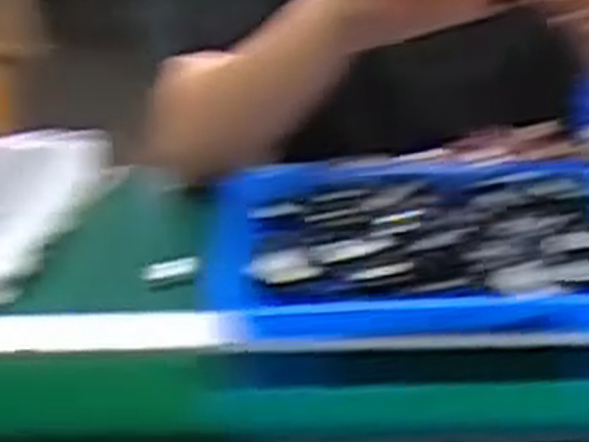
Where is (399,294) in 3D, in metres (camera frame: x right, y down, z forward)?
(0.066, 0.046, 0.738)

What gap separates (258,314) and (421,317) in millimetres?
102

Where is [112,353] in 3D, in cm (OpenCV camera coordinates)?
(-11.3, 8.2, 72.7)

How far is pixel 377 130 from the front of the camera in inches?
43.85

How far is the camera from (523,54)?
108.8 cm

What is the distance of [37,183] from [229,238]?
0.726 feet

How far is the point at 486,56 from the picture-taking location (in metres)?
1.09

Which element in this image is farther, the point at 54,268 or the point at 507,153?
the point at 507,153

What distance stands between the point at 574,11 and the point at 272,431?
0.34 meters

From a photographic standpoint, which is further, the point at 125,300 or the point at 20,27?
the point at 20,27

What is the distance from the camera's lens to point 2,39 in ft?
6.60

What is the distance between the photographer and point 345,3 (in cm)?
79.8

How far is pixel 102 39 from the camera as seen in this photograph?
2277 mm

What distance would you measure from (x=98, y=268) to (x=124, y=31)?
5.140 ft

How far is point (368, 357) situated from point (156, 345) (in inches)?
5.20

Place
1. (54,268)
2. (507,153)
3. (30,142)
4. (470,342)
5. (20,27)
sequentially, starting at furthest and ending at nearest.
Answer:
1. (20,27)
2. (30,142)
3. (507,153)
4. (54,268)
5. (470,342)

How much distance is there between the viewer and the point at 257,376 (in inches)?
28.91

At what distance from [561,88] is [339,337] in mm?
463

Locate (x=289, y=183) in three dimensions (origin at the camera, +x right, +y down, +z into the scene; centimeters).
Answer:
(-0.3, -2.8, 88.2)

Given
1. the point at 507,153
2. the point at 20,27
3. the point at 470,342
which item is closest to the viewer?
the point at 470,342

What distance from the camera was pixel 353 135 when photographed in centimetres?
111.3

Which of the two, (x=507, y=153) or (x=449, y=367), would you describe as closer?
(x=449, y=367)

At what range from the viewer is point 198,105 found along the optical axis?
0.92m
